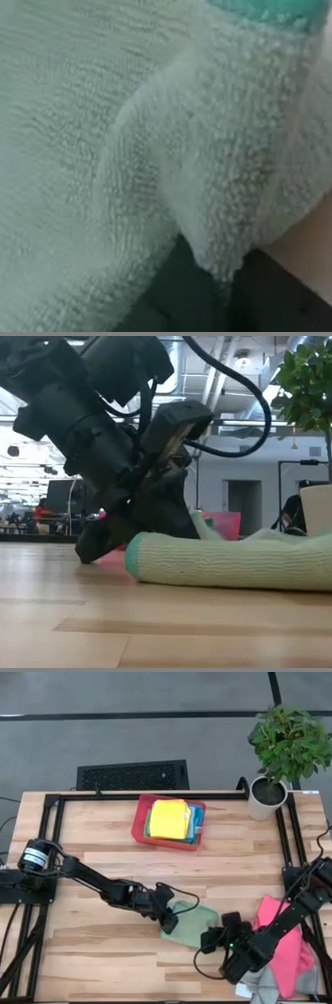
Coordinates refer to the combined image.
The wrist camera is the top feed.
Prompt: Find the distance between point (209, 129) and the camera. Round it. Say it as you would aloud.
Response: Four inches.

Prompt: Is the towel located at (233, 230) farther from the camera than point (91, 281), or is it the other way around?
Response: Point (91, 281).

Prompt: How far into the scene is point (173, 196), counting from the camera? Round it. Say it as you would aloud.
Response: Four inches.

Prompt: Can you tell if point (13, 94) is closer to the camera than point (221, 141)? Yes or no?
Response: No.

